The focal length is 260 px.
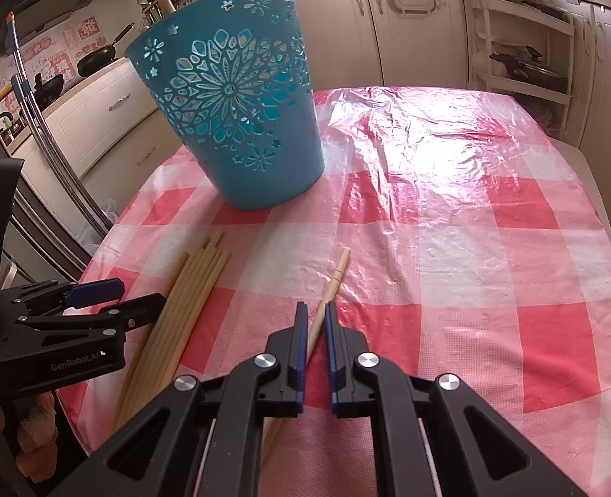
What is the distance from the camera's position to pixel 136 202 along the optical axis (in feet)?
0.922

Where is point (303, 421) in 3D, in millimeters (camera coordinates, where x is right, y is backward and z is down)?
(-2, -97, 77)

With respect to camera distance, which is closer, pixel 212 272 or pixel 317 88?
pixel 212 272

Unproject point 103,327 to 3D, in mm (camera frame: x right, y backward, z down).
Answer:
(-106, -99, 41)

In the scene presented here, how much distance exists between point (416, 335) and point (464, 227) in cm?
7.7

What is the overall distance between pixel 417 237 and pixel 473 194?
0.061 meters

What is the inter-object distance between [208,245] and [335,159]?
130mm

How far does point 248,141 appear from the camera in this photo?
0.151m

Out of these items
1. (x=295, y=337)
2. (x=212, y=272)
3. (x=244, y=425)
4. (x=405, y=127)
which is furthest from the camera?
(x=405, y=127)

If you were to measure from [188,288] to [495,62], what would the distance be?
963 millimetres

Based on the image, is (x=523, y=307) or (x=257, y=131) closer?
(x=523, y=307)

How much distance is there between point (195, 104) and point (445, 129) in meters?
0.223

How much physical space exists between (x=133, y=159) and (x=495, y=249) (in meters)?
1.380

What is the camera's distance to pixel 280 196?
193 mm

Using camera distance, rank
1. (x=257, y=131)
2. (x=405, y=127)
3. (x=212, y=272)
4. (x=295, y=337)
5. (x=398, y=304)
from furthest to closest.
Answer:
(x=405, y=127) → (x=212, y=272) → (x=257, y=131) → (x=398, y=304) → (x=295, y=337)

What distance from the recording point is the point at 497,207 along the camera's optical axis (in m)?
0.139

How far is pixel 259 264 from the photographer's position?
0.540ft

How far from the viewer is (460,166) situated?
0.172 m

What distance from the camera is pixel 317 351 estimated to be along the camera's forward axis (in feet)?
0.387

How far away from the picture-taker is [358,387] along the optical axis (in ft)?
0.225

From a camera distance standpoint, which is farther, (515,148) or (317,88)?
(317,88)

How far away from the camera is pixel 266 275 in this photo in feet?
0.517

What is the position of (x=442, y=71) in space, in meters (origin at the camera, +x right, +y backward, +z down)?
(0.533, -0.735, -0.703)
